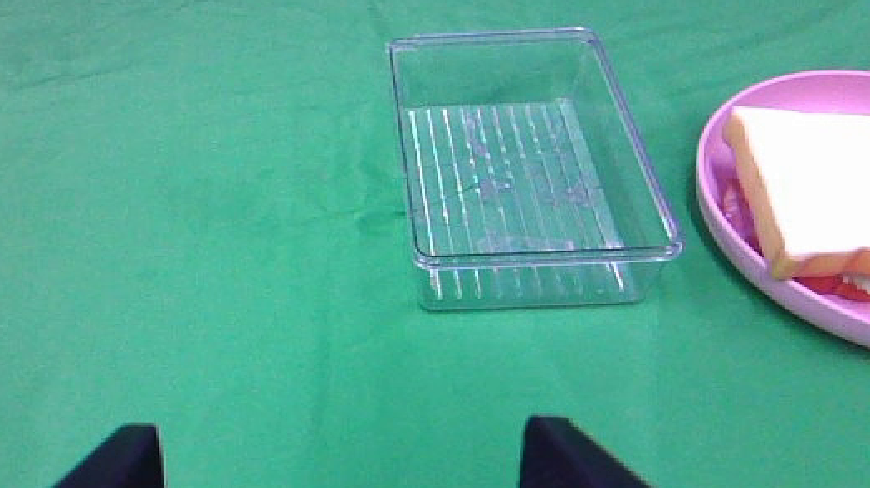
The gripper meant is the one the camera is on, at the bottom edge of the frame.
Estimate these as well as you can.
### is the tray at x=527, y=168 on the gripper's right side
yes

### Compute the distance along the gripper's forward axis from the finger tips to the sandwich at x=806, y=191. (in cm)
approximately 31.0 centimeters

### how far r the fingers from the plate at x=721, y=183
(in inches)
approximately 17.1 inches

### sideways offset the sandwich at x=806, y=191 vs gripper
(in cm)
24.8 centimeters to the right

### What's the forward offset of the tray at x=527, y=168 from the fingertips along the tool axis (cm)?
approximately 39.4 centimeters

